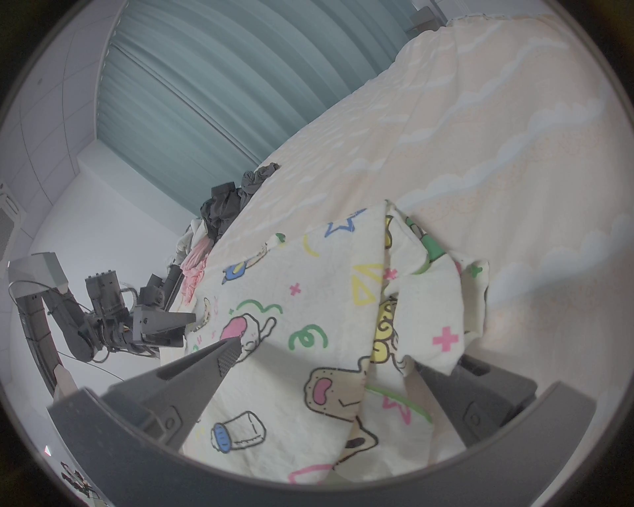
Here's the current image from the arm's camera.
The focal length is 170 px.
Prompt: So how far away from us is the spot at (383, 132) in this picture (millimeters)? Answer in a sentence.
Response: Seen from the camera, the spot at (383, 132) lies at a depth of 185 mm.

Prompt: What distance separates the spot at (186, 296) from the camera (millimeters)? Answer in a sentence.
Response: From where the picture was taken, the spot at (186, 296) is about 532 mm away.

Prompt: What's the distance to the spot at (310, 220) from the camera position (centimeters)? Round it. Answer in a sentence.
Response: The spot at (310, 220) lies at roughly 21 cm from the camera.

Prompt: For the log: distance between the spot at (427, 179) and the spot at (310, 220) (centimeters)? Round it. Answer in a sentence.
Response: The direct distance between the spot at (427, 179) and the spot at (310, 220) works out to 13 cm.

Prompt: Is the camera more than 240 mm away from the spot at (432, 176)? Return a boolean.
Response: false

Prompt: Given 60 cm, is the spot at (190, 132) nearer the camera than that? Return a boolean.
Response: false

